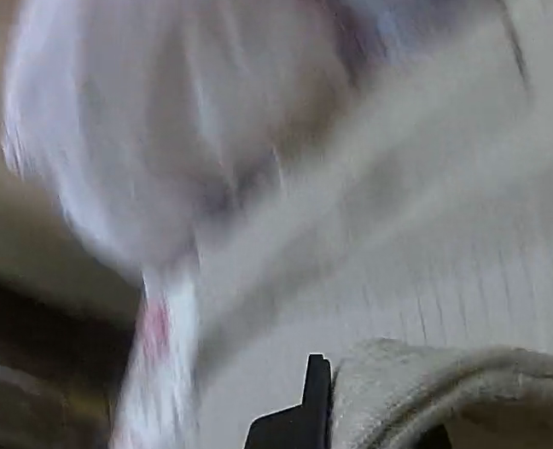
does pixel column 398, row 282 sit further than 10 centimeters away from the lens yep
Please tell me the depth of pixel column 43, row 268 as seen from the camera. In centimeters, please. approx. 121.3 centimeters
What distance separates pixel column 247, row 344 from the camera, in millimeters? approx. 439 millimeters
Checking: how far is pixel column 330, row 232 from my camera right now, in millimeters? approx. 390 millimeters
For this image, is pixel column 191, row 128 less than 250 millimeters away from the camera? nope
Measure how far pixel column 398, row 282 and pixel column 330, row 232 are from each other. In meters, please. approx. 0.103 meters
